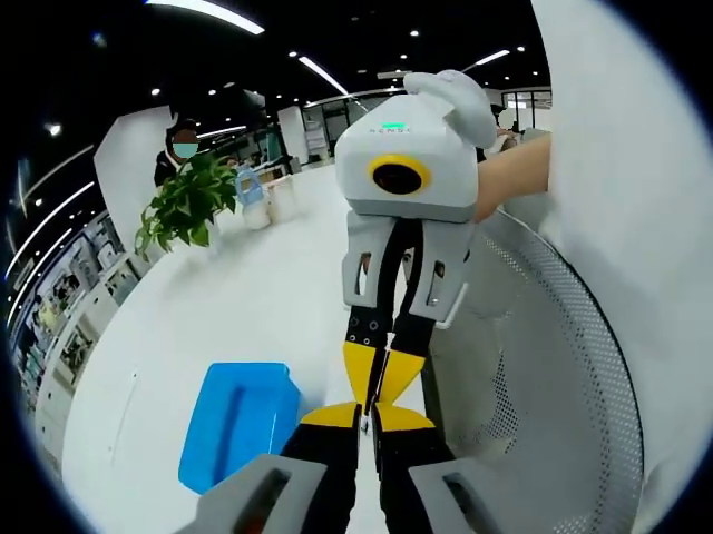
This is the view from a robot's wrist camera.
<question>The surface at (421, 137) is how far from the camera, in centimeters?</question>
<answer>7.8 centimeters.</answer>
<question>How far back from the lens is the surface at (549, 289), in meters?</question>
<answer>0.157 meters.</answer>
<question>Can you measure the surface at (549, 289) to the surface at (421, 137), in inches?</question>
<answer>6.5 inches.</answer>
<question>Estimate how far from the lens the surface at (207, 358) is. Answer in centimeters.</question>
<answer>31.8 centimeters.</answer>
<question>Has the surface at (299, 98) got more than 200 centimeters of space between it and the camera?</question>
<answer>Yes.</answer>
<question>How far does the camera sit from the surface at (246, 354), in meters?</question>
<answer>0.318 meters.</answer>
